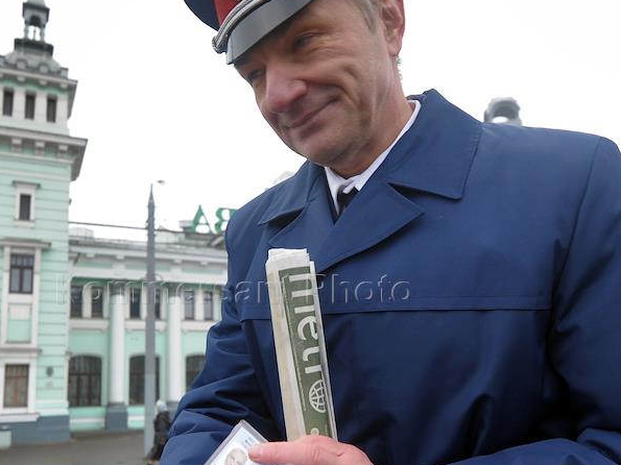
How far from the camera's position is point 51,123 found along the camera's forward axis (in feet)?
74.6

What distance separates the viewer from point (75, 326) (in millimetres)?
25773

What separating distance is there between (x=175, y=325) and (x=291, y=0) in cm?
2801

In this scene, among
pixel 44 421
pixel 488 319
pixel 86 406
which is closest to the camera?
pixel 488 319

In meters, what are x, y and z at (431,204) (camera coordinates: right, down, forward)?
(0.25, -0.05, 1.27)

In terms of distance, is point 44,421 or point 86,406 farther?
point 86,406

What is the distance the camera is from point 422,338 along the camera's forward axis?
1.13 metres

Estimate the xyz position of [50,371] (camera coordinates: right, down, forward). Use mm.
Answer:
(-9885, 5286, 19929)

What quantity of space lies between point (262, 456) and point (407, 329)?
40 cm

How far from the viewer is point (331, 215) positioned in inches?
57.7

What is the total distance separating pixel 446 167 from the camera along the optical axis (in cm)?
131

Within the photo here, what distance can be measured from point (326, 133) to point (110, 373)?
27296 mm

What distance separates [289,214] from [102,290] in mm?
27598

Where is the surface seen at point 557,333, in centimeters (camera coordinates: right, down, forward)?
(47, 20, 114)

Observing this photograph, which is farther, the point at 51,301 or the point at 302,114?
the point at 51,301

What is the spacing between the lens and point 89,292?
1046 inches

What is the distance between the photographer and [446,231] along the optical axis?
1215 mm

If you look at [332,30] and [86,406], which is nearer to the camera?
[332,30]

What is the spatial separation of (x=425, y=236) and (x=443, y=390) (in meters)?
0.32

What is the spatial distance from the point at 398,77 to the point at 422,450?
959mm

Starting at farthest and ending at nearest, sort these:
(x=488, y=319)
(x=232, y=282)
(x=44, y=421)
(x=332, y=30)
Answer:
(x=44, y=421)
(x=232, y=282)
(x=332, y=30)
(x=488, y=319)

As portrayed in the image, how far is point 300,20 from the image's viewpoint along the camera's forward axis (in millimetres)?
1334

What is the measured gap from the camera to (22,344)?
19.3 metres
